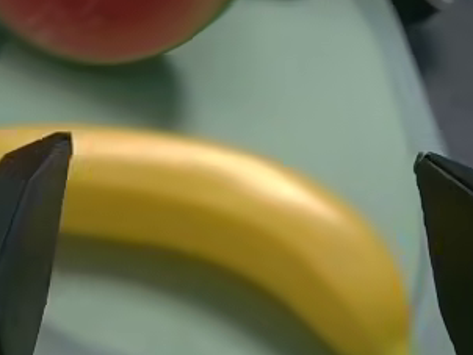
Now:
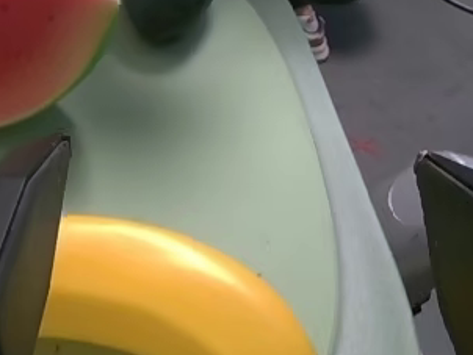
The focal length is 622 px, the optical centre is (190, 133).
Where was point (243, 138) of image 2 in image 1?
[331, 111]
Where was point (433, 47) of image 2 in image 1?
out of view
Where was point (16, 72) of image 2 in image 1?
[148, 14]
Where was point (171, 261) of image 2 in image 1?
[282, 188]
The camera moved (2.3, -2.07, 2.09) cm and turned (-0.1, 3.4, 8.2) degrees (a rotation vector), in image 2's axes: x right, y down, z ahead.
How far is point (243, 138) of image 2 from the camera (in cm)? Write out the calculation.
In image 1: (331, 111)
Lens distortion: small
With the camera's turn undone = (331, 111) rotated by (0.1, -3.4, -8.2) degrees = (288, 93)
Parallax in x = 288 − 243 = 45 px
Pixels from centre = 288 − 190 = 98 px
Depth = (focal length × move right − pixels from centre × move ahead) ÷ parallax = (622 × 2.3 − 98 × 2.09) ÷ 45 = (1430.6 − 204.82) ÷ 45 = 1225.78 ÷ 45 = 27.2 cm
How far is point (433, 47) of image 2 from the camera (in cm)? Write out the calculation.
In image 1: out of view, so can't triangulate
Depth ≈ 169.3 cm
